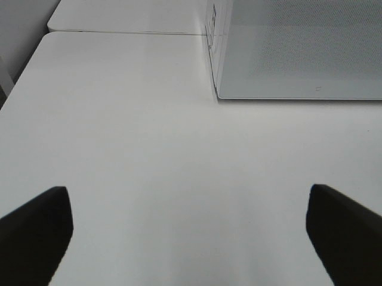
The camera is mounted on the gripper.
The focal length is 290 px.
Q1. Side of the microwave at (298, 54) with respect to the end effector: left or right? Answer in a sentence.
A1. To line up with the microwave at (298, 54), the gripper must shift right.

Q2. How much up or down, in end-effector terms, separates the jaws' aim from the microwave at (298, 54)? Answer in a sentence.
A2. From the hand camera's perspective, the microwave at (298, 54) is offset from the gripper centerline by 21 mm up.

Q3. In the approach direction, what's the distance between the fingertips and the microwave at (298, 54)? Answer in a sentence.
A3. To be level with the microwave at (298, 54), the gripper must still advance 357 mm.

